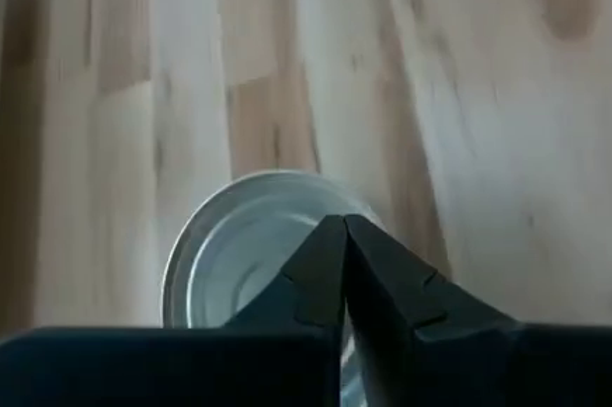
<question>Which way should the end effector shift to line up with the silver-lidded tin near column 249, row 226, left or right?
(a) right
(b) left</question>
<answer>b</answer>
<question>Given the gripper's current pointing direction, how far ahead of the fingertips is the silver-lidded tin near column 249, row 226?
(a) 42 millimetres
(b) 22 millimetres</question>
<answer>a</answer>
